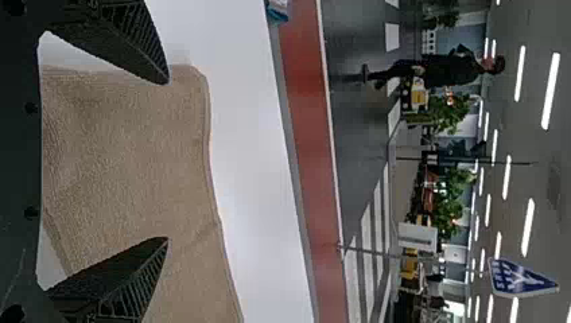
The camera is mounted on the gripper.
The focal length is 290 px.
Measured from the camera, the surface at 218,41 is 0.39 m away.
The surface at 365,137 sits 4.69 m from the camera.
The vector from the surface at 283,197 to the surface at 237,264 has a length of 0.16 m.
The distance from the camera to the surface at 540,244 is 5.10 m.
